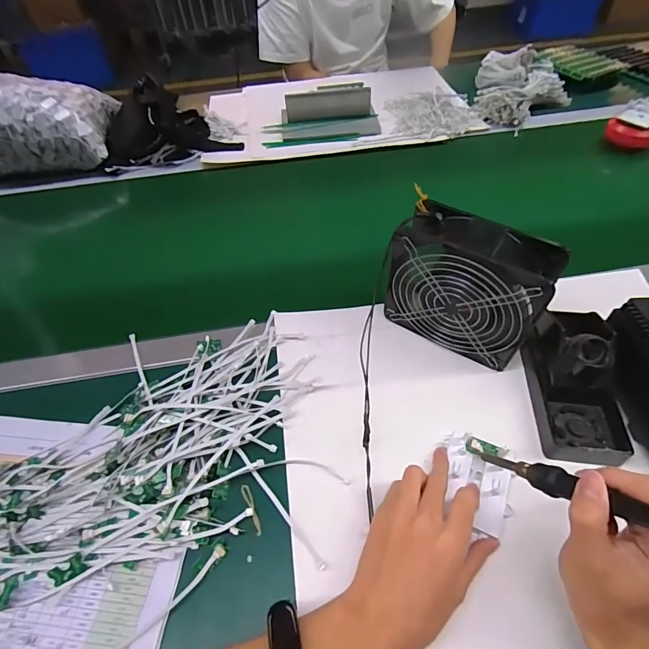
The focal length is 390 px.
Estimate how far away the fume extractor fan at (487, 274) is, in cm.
42.8
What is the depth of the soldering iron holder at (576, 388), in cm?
39.7
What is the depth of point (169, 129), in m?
0.750
